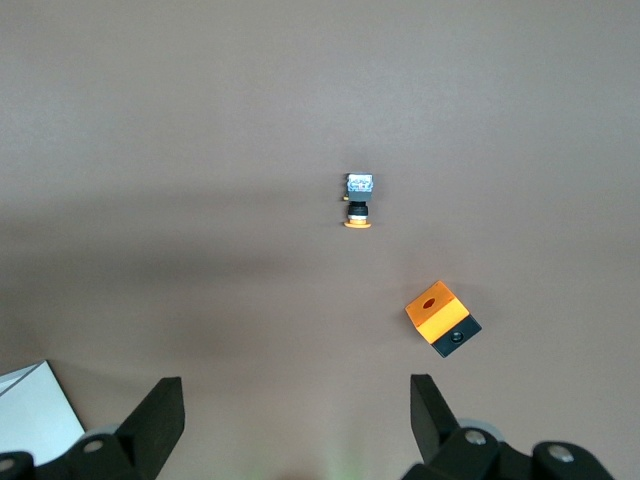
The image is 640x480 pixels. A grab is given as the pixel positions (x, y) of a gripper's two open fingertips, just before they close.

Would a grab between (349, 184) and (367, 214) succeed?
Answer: No

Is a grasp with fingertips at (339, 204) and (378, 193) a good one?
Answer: Yes

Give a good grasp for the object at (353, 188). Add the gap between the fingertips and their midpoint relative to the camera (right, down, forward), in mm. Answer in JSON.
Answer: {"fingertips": [[340, 199], [376, 200]], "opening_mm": 53, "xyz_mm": [53, -62, 568]}

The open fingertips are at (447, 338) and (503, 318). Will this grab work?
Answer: No

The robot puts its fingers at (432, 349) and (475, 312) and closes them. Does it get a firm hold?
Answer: Yes

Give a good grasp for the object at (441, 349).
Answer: [[419, 338], [467, 301]]

